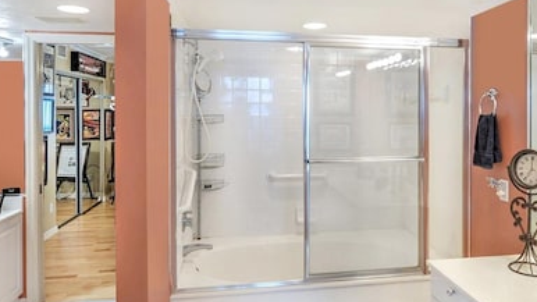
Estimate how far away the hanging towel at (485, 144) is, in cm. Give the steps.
Endpoints: (487, 113), (487, 168)
Actual span ~ 34.6 cm
Span in pixels = 168 - 113 = 55 px
Focal length ~ 390 px
Distance = focal length * actual span / span in pixels = 390 * 34.6 / 55 = 245.3 cm
